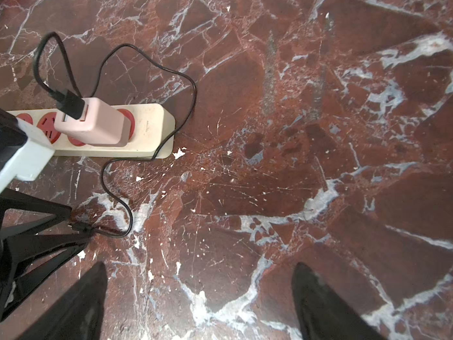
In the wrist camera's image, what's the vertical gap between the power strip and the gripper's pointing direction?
0.016 metres up
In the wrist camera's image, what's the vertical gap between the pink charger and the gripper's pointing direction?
0.025 metres up
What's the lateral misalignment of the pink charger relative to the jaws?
0.076 metres to the left
